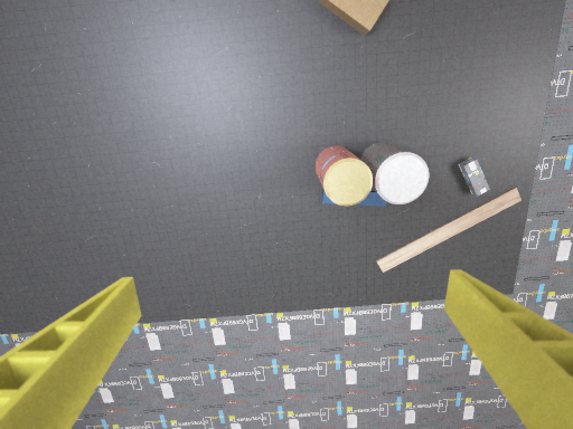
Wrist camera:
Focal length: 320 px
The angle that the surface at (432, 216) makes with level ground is 0°.
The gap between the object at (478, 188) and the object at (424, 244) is 3.0 cm.
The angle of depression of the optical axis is 70°.
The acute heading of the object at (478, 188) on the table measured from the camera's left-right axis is 58°.
